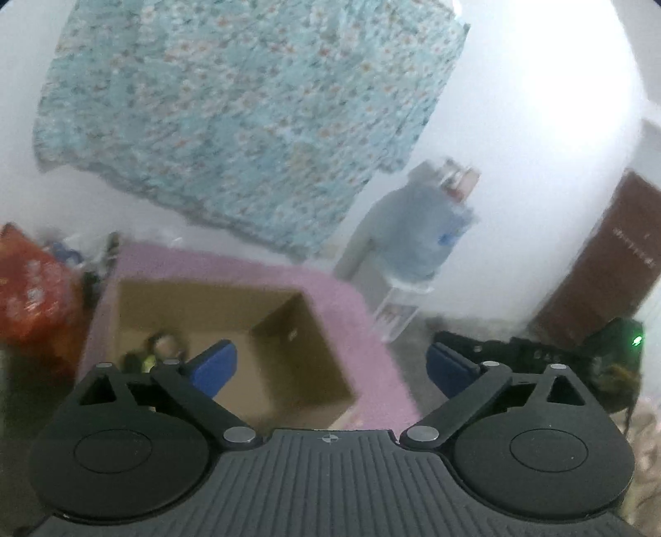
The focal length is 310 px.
Q: Between the spot at pixel (517, 116) and the spot at pixel (295, 51), what's the distance (centimeters)? Tell me briefly.
A: Around 102.2 cm, point to point.
Q: Need the closer of the spot at pixel (451, 433) and the spot at pixel (295, 51) to the camera. Answer in a sentence.
A: It looks like the spot at pixel (451, 433) is nearer.
Q: what's the real distance the spot at pixel (393, 465) to the spot at pixel (462, 208)
Measure in centimeters. Answer in a sentence.
A: That's roughly 114.0 cm.
Q: camera to the spot at pixel (298, 22) distance pls
Measure in centimeters. Answer in a sentence.
A: It's roughly 68.5 cm from the lens.
